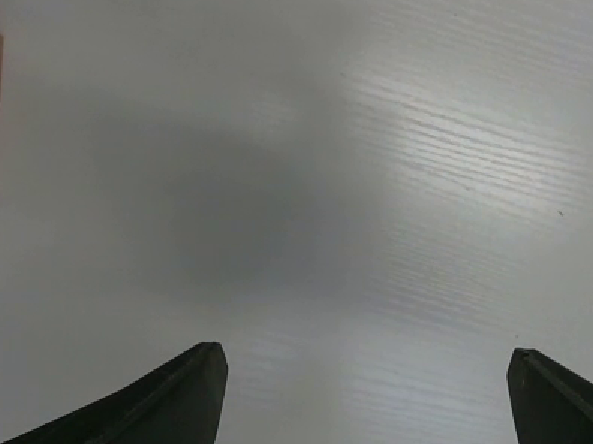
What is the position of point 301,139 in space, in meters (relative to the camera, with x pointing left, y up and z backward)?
(-0.003, 0.036, -0.270)

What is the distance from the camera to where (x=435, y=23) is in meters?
0.257

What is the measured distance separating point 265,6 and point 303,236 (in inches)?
3.96

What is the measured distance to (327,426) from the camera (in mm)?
298

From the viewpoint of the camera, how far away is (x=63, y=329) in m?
0.292

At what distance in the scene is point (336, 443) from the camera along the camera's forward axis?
0.984 ft

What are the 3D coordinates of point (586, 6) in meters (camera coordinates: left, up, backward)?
(-0.127, 0.095, -0.252)

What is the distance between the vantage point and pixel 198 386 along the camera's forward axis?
0.422ft

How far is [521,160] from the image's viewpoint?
0.267 metres

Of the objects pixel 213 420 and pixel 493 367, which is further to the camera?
pixel 493 367

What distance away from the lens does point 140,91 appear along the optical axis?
269mm

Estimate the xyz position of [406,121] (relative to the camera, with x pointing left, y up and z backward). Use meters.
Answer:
(-0.050, 0.045, -0.266)

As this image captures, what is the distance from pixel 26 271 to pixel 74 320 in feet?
0.101

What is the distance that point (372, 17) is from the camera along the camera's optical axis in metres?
0.258

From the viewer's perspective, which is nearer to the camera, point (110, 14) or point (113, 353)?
point (110, 14)

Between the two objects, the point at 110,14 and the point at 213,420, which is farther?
the point at 110,14

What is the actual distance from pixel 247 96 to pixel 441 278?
0.123m

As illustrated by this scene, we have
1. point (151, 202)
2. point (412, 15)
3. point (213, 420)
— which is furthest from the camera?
point (151, 202)

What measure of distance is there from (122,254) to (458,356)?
0.170m

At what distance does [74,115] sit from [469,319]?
0.669 ft

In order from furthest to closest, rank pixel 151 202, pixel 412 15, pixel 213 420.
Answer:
pixel 151 202, pixel 412 15, pixel 213 420

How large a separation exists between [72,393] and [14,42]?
0.532ft

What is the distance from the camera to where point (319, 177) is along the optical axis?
10.74 inches
